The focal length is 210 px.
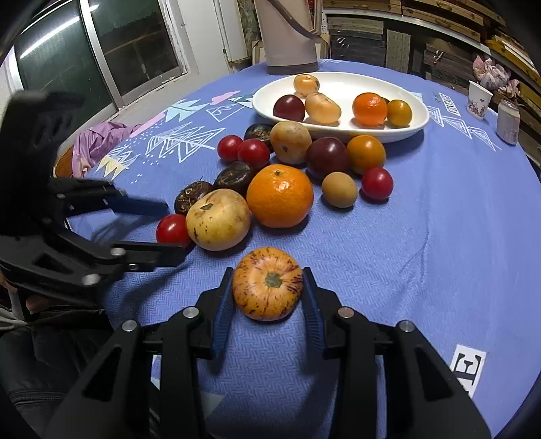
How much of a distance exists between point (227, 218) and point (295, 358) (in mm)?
93

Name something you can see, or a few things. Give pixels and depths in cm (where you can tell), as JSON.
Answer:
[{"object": "blue cloth", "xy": [440, 236], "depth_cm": 12.3}, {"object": "pale yellow fruit", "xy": [218, 220], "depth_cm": 12.6}, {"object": "white oval dish", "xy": [338, 132], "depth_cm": 17.3}, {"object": "streaked orange fruit", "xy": [267, 284], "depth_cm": 10.0}, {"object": "big orange", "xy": [280, 195], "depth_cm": 13.0}, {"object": "tall beige jug", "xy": [287, 37]}]

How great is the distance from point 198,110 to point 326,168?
34.9cm

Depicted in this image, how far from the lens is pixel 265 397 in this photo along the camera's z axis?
8.3cm

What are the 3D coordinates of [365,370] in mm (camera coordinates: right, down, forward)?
(30, 44, 45)

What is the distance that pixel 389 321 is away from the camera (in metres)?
0.098

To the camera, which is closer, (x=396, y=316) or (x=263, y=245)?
(x=396, y=316)

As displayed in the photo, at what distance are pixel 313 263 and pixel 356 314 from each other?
0.202 ft

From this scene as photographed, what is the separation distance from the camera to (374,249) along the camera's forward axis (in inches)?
5.13

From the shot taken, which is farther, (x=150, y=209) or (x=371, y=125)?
(x=371, y=125)

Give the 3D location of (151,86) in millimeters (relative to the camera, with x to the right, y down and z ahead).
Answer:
(-778, -919, 1019)

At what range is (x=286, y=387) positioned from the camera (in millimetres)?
86

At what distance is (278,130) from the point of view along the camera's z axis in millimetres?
175

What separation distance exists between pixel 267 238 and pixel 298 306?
56mm

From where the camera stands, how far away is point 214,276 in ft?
0.453

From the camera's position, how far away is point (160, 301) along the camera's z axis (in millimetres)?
129

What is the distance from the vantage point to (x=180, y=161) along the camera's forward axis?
9.85 inches

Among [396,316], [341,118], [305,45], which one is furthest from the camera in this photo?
[305,45]
